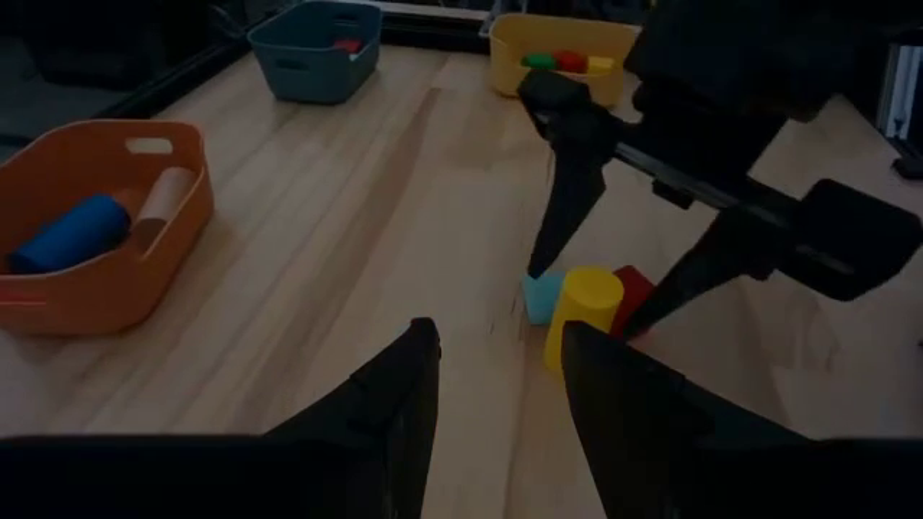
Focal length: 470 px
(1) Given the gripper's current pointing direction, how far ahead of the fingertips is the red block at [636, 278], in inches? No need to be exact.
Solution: About 6 inches
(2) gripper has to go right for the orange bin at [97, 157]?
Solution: No
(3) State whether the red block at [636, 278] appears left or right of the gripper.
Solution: Right
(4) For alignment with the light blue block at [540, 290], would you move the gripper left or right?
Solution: Right
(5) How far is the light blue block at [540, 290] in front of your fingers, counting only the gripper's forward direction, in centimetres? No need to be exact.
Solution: About 16 centimetres
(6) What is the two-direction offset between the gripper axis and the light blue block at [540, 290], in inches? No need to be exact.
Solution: Right by 1 inch, down by 2 inches
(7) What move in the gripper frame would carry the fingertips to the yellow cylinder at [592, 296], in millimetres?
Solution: Right by 50 millimetres, then down by 34 millimetres, then forward by 107 millimetres
